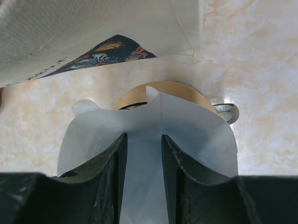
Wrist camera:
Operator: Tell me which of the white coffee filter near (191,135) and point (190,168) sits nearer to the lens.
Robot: Point (190,168), I think.
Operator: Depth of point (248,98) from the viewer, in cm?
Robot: About 25.5 cm.
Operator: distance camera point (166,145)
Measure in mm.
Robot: Roughly 119 mm from the viewpoint.
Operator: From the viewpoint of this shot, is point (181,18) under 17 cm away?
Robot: yes
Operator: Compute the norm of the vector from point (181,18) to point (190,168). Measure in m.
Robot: It's about 0.084 m.
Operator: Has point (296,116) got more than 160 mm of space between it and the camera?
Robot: yes
